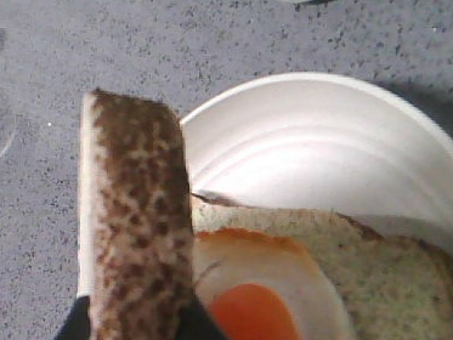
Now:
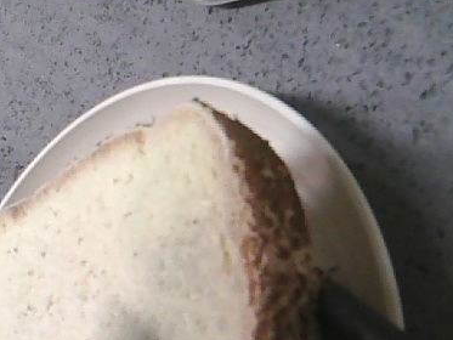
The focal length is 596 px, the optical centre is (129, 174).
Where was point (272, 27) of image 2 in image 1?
[364, 18]
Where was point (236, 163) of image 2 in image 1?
moved
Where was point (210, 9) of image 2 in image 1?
[297, 6]
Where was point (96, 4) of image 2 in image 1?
[180, 12]
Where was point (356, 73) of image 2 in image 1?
out of view
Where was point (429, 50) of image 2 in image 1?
out of view
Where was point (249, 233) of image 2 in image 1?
moved
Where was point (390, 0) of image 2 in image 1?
out of view
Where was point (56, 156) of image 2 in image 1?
hidden
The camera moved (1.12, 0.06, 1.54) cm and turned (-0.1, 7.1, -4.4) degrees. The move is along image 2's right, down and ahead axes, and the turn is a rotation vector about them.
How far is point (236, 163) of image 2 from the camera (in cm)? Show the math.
Same point in image 1: it moved, so can't triangulate
Estimated depth ~ 11.3 cm
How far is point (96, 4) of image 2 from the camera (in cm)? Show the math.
Same point in image 1: (180, 12)
Lens distortion: small
Corrected for the turn = (180, 12) rotated by (0.1, -7.1, 4.4) degrees = (118, 13)
Parallax in x = 118 - 96 = 22 px
Pixels from centre = 118 - 129 = -11 px
Depth = (focal length * move right - pixels from centre * move ahead) / parallax = (596 * 1.12 - (-11) * 1.54) / 22 = (667.52 - (-16.94)) / 22 = 684.46 / 22 = 31.1 cm
